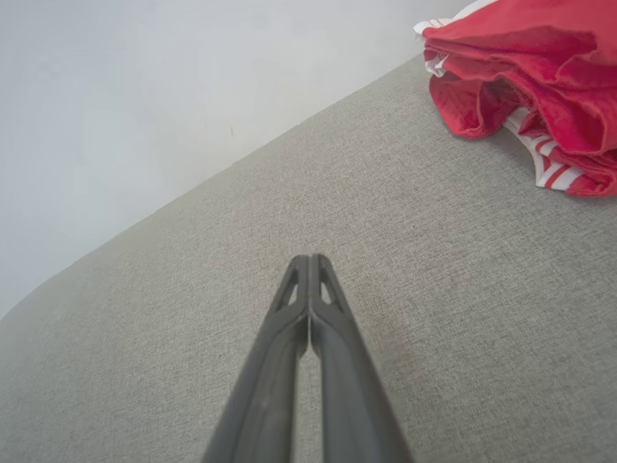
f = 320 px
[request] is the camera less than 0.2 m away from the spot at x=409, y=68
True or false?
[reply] False.
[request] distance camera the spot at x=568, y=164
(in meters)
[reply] I'd estimate 0.16 m.
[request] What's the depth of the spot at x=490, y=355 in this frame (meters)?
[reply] Roughly 0.13 m.
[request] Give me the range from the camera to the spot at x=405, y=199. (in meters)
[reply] 0.22 m.
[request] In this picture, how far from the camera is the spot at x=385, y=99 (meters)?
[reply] Somewhere near 0.34 m.
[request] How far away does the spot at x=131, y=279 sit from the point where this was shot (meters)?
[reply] 0.34 m.
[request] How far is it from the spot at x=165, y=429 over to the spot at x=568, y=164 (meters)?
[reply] The distance is about 0.28 m.
